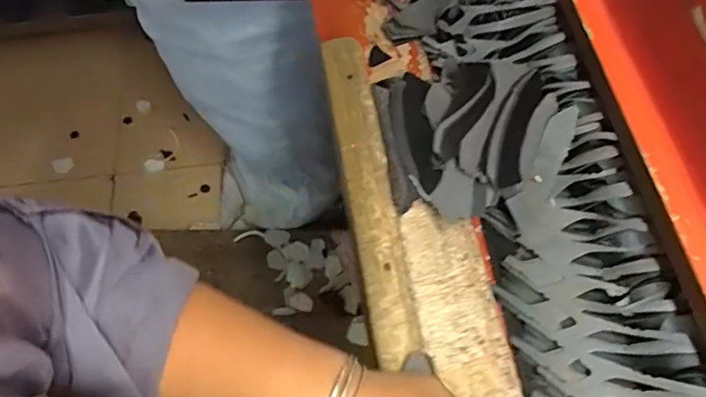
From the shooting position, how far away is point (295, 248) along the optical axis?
148.3 cm

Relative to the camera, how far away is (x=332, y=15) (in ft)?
2.089

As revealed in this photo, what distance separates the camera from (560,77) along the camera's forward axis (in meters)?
0.542

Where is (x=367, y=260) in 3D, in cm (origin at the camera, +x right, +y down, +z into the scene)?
(1.2, 5.0, 43.9)

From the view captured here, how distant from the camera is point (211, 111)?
125.0 cm

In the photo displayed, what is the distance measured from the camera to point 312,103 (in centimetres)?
109.6

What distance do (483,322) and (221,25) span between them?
71.0 centimetres

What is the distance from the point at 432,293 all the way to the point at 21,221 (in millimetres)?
309

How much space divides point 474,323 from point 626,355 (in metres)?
0.123

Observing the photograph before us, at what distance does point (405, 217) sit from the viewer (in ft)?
1.644

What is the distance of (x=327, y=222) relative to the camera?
58.29 inches

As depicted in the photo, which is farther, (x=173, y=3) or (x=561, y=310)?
(x=173, y=3)

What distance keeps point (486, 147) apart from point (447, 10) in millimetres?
181

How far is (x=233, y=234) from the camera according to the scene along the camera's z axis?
4.997 ft

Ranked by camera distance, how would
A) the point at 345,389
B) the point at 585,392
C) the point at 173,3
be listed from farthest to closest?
the point at 173,3 > the point at 585,392 > the point at 345,389

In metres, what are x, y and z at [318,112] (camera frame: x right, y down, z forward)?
(-0.070, -0.176, 1.117)

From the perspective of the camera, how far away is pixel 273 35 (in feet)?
3.051

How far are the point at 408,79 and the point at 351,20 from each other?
13.3 cm

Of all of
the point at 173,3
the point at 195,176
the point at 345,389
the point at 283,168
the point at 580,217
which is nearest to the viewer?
the point at 345,389

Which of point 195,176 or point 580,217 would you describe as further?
point 195,176

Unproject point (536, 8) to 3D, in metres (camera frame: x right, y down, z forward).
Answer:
(0.190, -0.197, 0.565)

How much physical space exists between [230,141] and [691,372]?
3.586 ft

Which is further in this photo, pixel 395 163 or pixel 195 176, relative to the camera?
pixel 195 176
